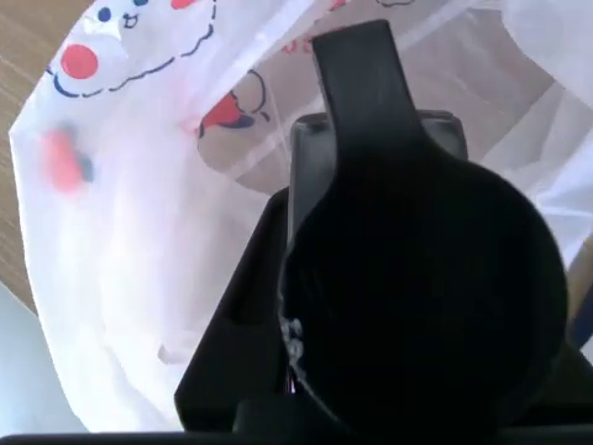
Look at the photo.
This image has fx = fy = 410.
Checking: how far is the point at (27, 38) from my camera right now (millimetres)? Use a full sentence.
Along the camera's viewing axis, the point at (27, 38) is 319 mm out.
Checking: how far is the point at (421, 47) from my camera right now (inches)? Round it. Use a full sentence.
The range from the camera to the point at (421, 47) is 9 in.
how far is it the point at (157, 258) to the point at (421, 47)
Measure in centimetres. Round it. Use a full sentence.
The real-world distance between the point at (157, 258) and the point at (421, 47) is approximately 19 cm.
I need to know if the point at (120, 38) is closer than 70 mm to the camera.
no
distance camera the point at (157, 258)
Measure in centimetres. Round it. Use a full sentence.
The point at (157, 258) appears at a camera distance of 20 cm.
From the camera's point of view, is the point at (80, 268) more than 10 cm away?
yes
